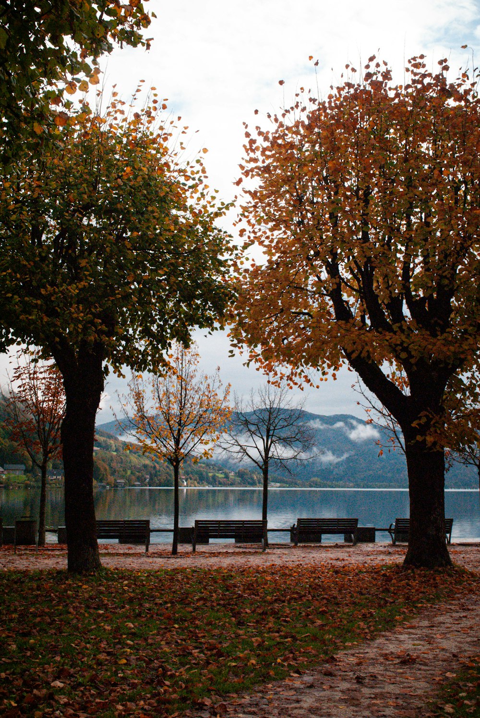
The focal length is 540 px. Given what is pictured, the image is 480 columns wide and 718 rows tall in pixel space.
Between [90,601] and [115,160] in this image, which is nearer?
[90,601]

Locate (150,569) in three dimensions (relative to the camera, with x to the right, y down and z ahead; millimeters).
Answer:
(-2223, 5256, 13430)

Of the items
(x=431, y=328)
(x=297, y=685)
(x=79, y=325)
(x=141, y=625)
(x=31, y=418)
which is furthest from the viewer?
(x=31, y=418)

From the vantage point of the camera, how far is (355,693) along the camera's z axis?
17.5 feet

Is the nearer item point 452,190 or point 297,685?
point 297,685

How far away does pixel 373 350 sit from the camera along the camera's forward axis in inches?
462

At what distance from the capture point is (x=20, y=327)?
12.3m

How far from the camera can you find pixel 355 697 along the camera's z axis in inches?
206

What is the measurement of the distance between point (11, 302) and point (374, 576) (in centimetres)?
1000

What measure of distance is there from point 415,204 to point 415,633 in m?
9.05

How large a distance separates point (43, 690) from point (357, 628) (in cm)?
453

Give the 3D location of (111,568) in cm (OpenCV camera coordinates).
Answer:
(-305, 497, 1278)

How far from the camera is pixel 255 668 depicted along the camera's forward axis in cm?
611

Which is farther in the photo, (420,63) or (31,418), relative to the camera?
(31,418)

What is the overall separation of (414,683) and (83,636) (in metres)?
4.11

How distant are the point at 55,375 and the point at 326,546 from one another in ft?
45.2

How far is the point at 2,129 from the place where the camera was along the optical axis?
22.8 feet

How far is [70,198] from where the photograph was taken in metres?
11.5

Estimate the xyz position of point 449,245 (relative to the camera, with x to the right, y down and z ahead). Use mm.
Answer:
(4450, -2401, 11422)

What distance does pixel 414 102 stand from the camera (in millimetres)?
12750

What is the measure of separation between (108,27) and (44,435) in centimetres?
2039

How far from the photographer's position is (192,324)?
1436 cm

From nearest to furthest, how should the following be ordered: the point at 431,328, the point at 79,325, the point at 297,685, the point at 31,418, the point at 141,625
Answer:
the point at 297,685
the point at 141,625
the point at 79,325
the point at 431,328
the point at 31,418
